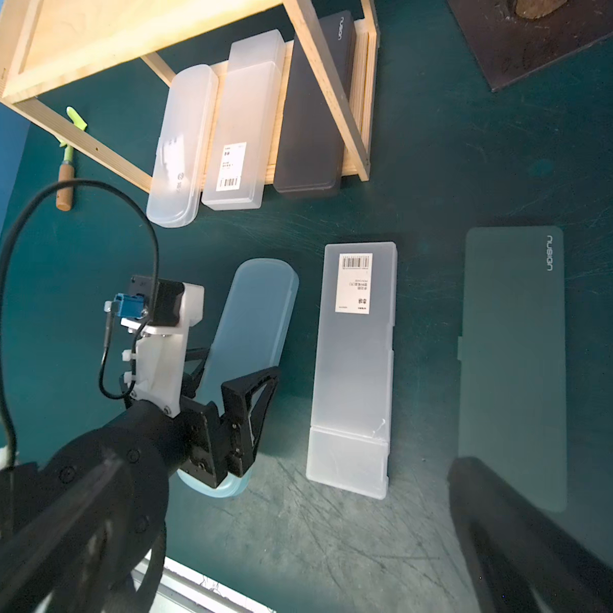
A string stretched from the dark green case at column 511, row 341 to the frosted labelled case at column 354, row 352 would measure 0.13 m.
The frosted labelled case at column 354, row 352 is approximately 0.07 m in width.
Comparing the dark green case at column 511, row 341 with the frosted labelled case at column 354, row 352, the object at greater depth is the frosted labelled case.
